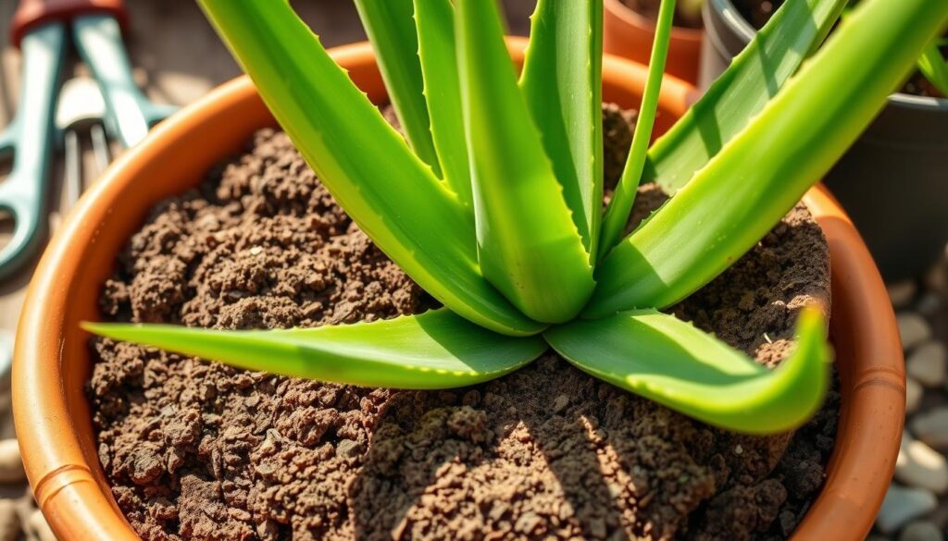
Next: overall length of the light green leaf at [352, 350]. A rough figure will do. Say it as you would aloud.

One hundred fifty millimetres.

